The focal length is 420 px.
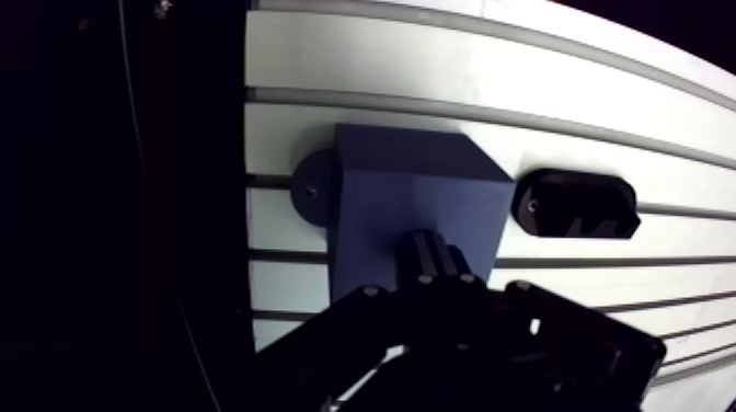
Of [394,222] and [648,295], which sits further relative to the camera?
[648,295]

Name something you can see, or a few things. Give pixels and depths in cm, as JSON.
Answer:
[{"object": "blue block", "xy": [416, 203], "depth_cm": 17.2}]

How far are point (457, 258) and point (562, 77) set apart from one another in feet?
0.467

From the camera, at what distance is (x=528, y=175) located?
0.246 meters

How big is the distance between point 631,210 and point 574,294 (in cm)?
9.5

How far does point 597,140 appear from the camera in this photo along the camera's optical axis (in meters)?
0.240

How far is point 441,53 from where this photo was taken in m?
0.211

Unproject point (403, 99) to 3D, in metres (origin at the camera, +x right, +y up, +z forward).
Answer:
(0.028, 0.061, 0.227)

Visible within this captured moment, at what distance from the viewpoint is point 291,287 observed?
10.72 inches

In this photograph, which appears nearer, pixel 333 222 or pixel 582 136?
pixel 333 222

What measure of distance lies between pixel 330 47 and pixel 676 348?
1.608 ft

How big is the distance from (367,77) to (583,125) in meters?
0.146

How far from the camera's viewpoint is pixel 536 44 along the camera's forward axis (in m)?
0.216

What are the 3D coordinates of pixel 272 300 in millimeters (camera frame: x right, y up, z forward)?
(-54, -61, 276)

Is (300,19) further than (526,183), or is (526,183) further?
(526,183)

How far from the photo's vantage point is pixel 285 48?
20.5cm

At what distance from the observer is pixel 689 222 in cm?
28.0

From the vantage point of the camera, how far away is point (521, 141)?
9.36 inches
